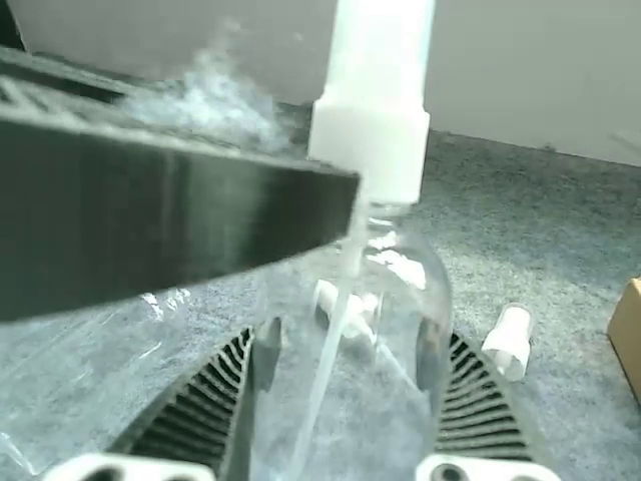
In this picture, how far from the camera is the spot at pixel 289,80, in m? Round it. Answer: Around 0.49 meters.
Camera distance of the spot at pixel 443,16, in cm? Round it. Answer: 39 centimeters.
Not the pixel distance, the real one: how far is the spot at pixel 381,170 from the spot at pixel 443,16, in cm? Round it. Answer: Looks like 37 centimeters.
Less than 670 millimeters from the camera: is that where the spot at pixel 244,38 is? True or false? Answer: true
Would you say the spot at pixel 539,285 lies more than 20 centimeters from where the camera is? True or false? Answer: true
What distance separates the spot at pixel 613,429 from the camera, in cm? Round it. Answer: The camera is 21 centimeters from the spot at pixel 613,429.
